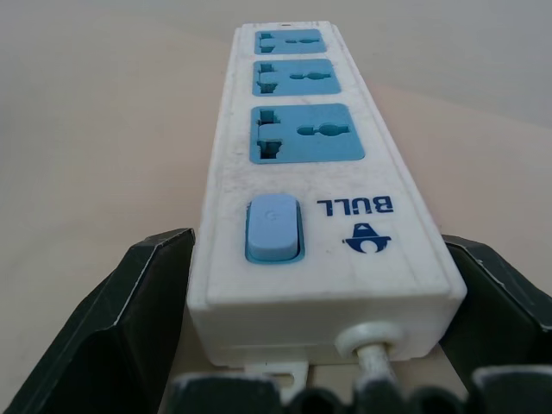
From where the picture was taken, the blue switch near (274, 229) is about 0.07 m away.
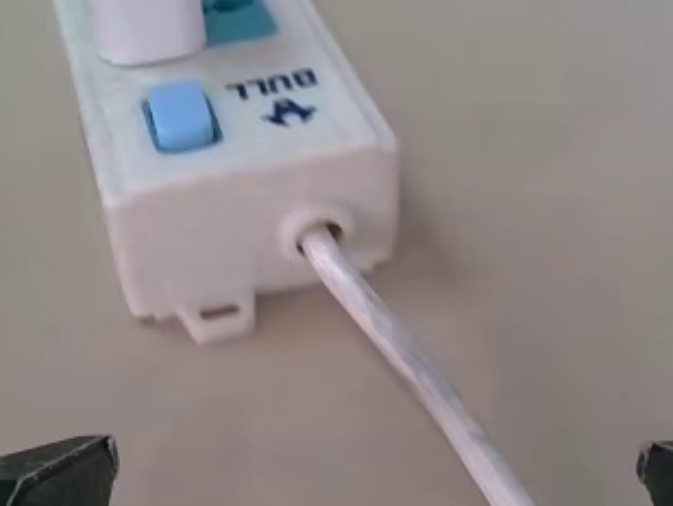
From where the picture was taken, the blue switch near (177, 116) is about 0.17 m away.
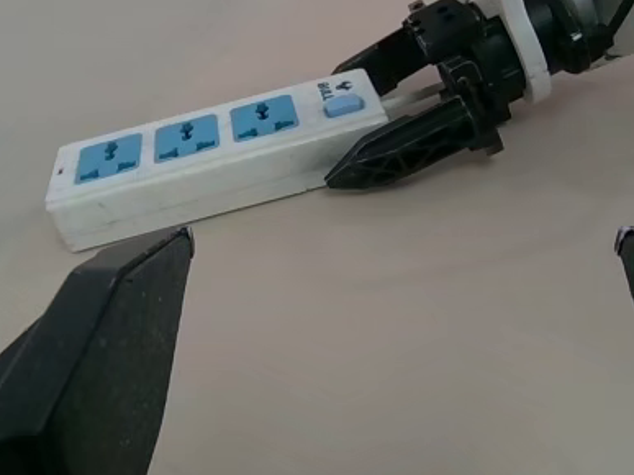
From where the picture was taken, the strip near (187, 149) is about 0.33 m away.
